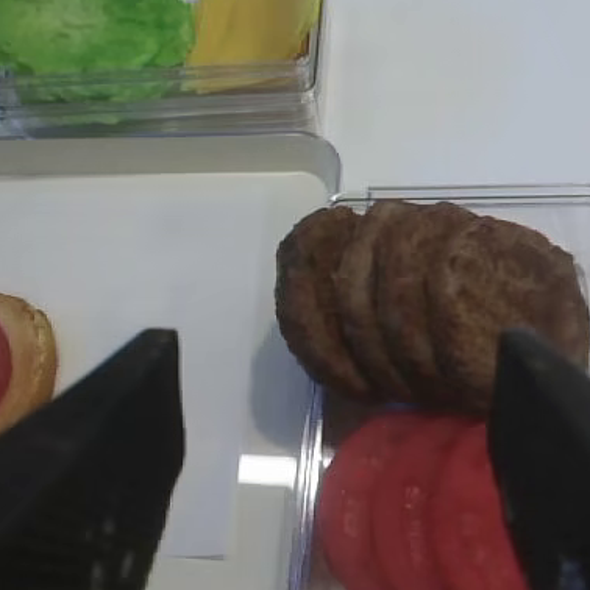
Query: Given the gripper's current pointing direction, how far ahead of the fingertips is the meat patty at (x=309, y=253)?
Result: 190 mm
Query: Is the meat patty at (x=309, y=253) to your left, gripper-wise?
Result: yes
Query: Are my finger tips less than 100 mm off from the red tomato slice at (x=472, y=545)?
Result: no
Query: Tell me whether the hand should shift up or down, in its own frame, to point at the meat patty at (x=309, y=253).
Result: down
